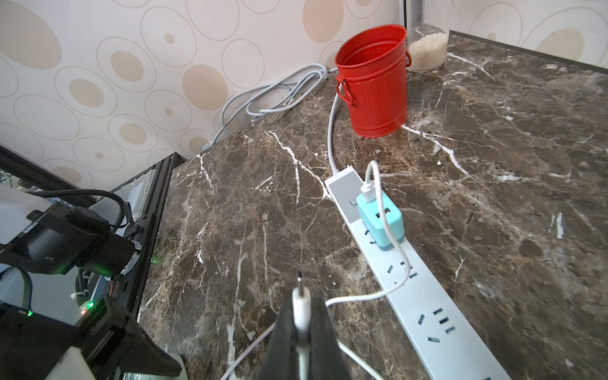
1. For a 0.16 m opening, is the red bucket near 372,110 narrow enough?
Yes
2. Judging from the image, how far is the red bucket near 372,110 from the teal charger near 368,209 (meters)? Number only.
0.179
3. The power strip near 454,354 — depth (meters)? Number only.
0.152
